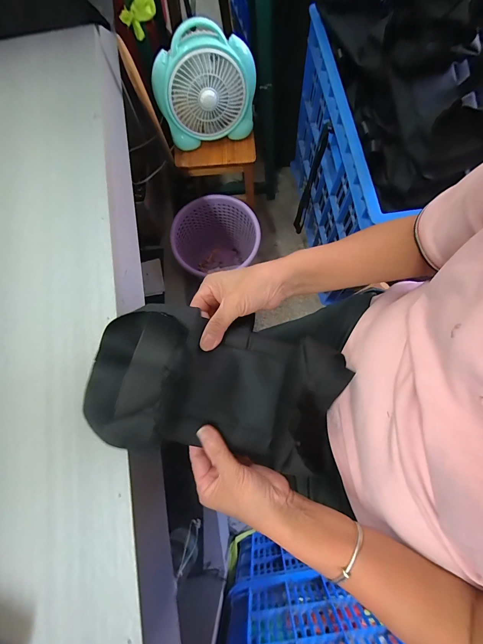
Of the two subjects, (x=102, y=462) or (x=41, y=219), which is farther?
(x=41, y=219)

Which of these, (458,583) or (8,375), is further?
(8,375)

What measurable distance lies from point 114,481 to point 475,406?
0.356 metres

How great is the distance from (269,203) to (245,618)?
1.249 metres

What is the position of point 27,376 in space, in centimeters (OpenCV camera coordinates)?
(-26.9, 6.9, 38.1)

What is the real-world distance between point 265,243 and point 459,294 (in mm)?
1003

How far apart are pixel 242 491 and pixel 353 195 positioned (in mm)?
629

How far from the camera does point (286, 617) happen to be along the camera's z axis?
0.568 m

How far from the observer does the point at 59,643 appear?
11.89 inches

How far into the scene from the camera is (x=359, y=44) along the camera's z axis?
645 millimetres

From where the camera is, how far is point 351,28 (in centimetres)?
66.5

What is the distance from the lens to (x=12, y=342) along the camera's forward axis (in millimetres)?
394

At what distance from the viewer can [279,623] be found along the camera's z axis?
543 millimetres

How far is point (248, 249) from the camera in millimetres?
1130

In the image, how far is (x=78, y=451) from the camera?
1.128 ft

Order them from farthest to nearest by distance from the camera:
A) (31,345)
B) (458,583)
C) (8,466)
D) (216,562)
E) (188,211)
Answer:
(188,211) → (216,562) → (31,345) → (8,466) → (458,583)

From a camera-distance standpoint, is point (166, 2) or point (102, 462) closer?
point (102, 462)

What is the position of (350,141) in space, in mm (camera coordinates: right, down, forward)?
(231, -381, 639)

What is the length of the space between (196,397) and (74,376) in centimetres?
16.8

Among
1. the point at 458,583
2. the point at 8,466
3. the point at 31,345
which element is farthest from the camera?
the point at 31,345

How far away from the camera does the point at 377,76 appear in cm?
62.4

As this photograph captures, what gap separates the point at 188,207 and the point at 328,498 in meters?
0.858

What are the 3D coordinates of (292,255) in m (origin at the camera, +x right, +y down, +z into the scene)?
(0.060, -0.078, 0.354)
